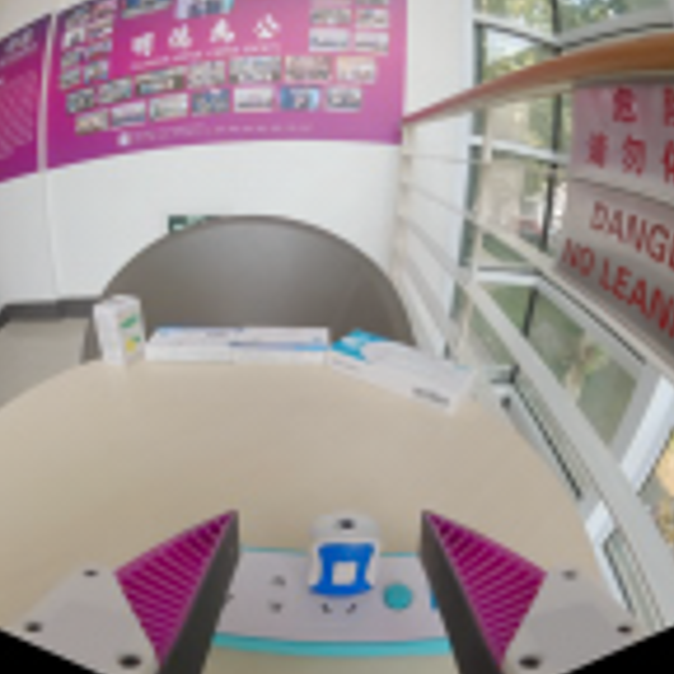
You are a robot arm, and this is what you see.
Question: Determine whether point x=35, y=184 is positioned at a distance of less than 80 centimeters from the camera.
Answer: no

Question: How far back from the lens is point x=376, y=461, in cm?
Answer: The estimated depth of point x=376, y=461 from the camera is 32.7 centimeters.

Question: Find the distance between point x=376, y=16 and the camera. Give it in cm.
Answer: Point x=376, y=16 sits 164.5 centimeters from the camera.

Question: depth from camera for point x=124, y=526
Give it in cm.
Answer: The range from the camera to point x=124, y=526 is 24.5 centimeters.

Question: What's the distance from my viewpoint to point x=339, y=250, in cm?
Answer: The range from the camera to point x=339, y=250 is 107.1 centimeters.

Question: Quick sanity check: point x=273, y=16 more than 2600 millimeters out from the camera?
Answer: no

